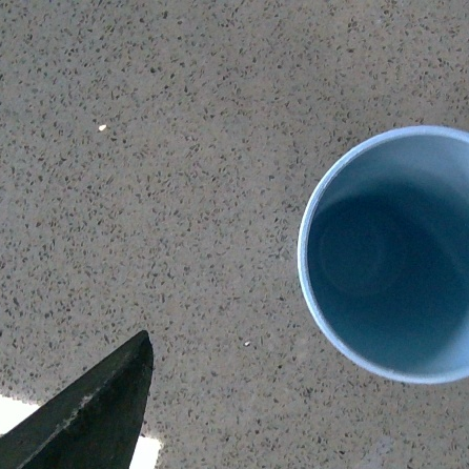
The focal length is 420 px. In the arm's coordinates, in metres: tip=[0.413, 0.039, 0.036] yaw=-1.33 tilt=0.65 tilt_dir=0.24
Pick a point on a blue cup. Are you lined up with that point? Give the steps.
Blue cup: at (395, 288)
Spot straight below the gripper: (295, 327)
Gap right in the image ≈ 0.053 m
Gap up in the image ≈ 0.021 m
Image right, in the arm's axes = (cos(yaw), sin(yaw)) = (cos(-1.33), sin(-1.33)) = (0.238, -0.971)
Image up, in the arm's axes = (-sin(yaw), cos(yaw)) = (0.971, 0.238)
Move = gap right × image right + gap up × image up = 0.053 × (0.238, -0.971) + 0.021 × (0.971, 0.238) = (0.033, -0.046) m
Target = tip + move = (0.413, 0.039) + (0.033, -0.046) = (0.446, -0.007) m
Distance to move = √(0.033² + (-0.046)²) = 0.057 m
Lined up (within 0.02 m)? 0.057 ≥ 0.02, so no
